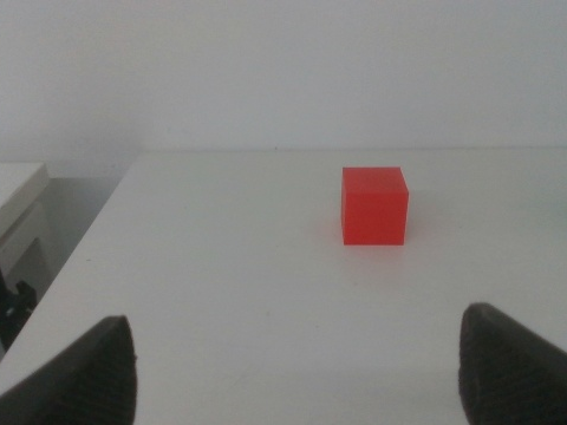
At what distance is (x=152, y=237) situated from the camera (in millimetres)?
487

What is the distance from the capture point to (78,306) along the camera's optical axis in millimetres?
406

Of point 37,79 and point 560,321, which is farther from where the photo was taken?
point 37,79

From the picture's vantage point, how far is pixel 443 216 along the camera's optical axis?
50.0 centimetres

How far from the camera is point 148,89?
0.627 metres

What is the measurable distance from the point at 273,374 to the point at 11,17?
0.503 metres

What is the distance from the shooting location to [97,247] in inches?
18.81

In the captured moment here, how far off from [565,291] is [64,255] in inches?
24.24

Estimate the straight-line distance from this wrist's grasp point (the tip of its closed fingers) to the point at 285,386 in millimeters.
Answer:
222

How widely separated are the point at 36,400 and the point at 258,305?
0.319 m

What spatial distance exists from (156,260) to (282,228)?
0.117 meters

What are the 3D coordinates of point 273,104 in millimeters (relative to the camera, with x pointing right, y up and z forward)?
(-12, 127, 630)

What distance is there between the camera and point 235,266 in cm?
44.3

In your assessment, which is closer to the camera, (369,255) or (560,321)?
(560,321)

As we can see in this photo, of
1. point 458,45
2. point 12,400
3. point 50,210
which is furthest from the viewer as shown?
point 50,210

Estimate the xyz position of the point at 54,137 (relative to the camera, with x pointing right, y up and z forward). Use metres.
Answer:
(-0.280, 0.092, 0.660)

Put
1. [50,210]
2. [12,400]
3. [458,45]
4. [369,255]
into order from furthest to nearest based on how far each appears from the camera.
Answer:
[50,210]
[458,45]
[369,255]
[12,400]

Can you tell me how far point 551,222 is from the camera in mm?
481

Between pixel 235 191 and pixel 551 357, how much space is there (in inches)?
19.12

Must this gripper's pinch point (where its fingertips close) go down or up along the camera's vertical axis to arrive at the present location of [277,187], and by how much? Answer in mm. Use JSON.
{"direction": "up", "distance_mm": 58}

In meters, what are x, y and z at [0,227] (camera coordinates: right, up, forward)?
(-0.286, -0.015, 0.545)

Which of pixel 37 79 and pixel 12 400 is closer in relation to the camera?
pixel 12 400

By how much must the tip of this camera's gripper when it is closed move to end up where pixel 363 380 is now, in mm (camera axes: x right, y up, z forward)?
(45, -73, 211)

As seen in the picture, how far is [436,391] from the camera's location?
321mm

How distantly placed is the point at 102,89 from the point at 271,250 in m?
0.317

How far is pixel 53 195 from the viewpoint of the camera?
27.44 inches

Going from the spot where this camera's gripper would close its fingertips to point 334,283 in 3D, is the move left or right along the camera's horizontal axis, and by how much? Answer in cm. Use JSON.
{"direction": "right", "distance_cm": 3.6}
